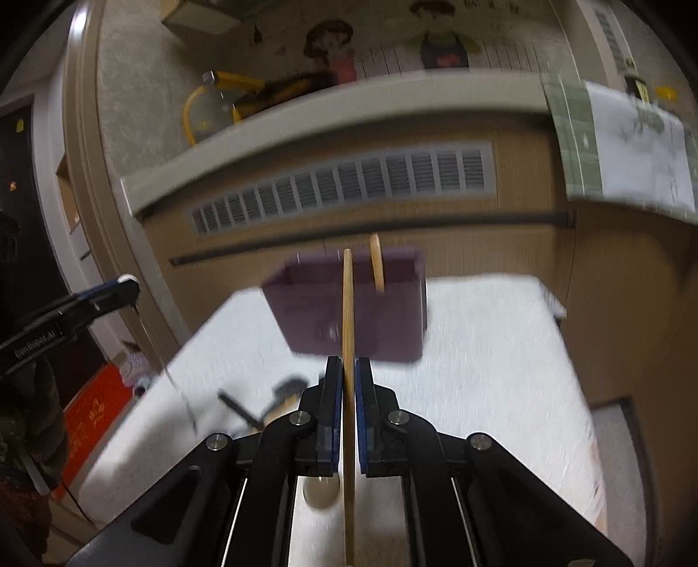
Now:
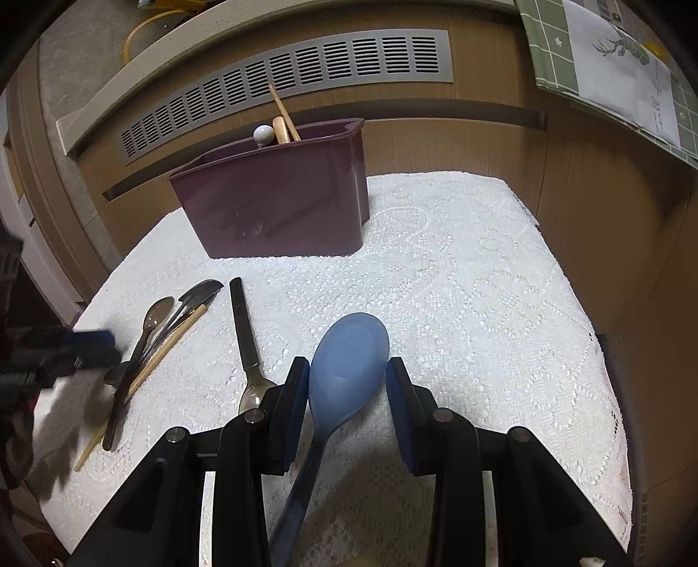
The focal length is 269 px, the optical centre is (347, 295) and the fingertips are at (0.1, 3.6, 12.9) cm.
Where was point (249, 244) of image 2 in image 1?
[326, 343]
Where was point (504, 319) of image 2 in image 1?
[522, 418]
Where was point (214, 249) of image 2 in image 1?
[296, 345]
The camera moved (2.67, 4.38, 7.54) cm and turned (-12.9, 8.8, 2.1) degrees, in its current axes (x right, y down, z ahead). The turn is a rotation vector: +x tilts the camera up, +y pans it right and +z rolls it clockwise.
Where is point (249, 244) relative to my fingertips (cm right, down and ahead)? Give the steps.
Same point in image 1: (326, 343)
Lens distortion: too large to triangulate
Depth by eye ≈ 24.4 cm
Right of the camera ≈ -9.5 cm
Down from the camera ≈ -4.9 cm
From the fingertips = (right, down, depth) − fingertips = (-9.5, -4.9, 24.4) − (0.1, 3.6, 12.9) = (-9.6, -8.5, 11.5) cm
Between the fingers? no
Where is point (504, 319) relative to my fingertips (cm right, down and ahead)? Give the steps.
Same point in image 1: (522, 418)
Lens distortion: too large to triangulate
Depth by eye ≈ 15.8 cm
Right of the camera ≈ 10.6 cm
Down from the camera ≈ 1.6 cm
From the fingertips = (right, down, depth) − fingertips = (10.6, 1.6, 15.8) − (0.1, 3.6, 12.9) = (10.5, -2.0, 2.9) cm
Between the fingers? no
